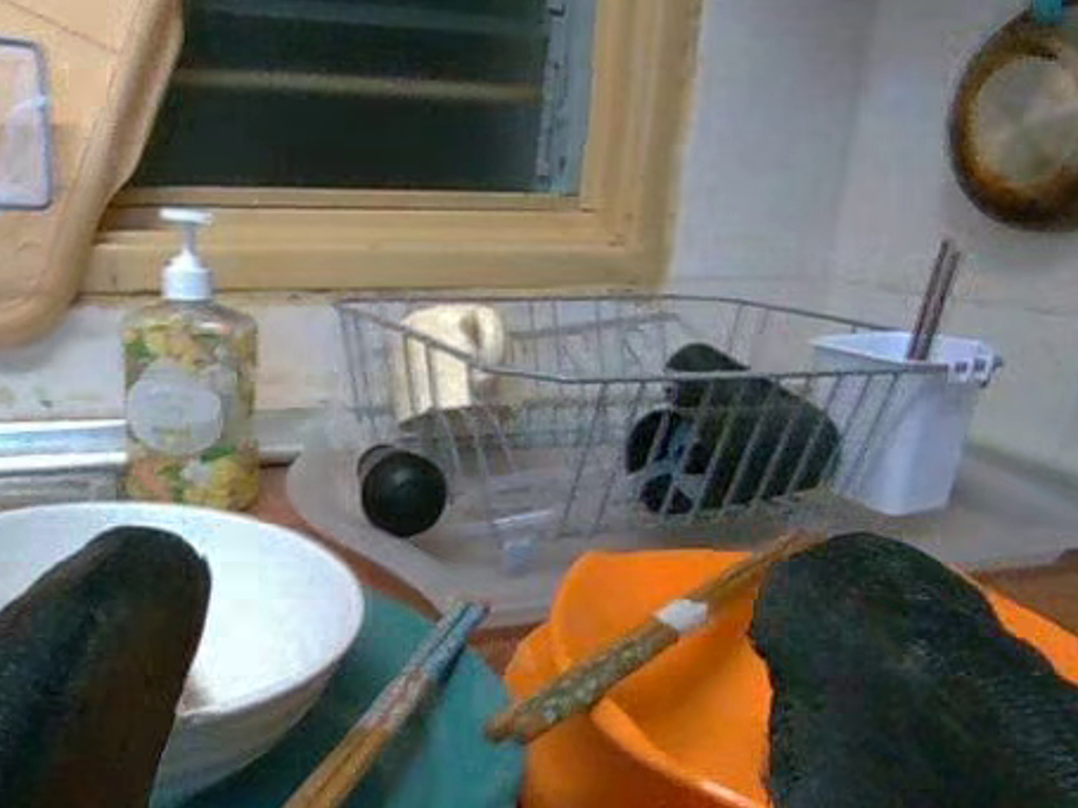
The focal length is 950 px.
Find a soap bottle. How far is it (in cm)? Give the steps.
Position in the image: (190, 349)
Edge pixels: (124, 360), (255, 358)
Span in the image = sqrt((255 - 124)^2 + (360 - 358)^2) = 131 px
True span: about 7.9 cm
Distance from the camera = focal length * true span / span in the image = 950 * 7.9 / 131 = 57.3 cm
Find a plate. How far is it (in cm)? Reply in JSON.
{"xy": [434, 806], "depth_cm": 28.8}
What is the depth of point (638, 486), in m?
0.549
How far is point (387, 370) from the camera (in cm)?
66.4
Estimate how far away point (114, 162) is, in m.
0.653
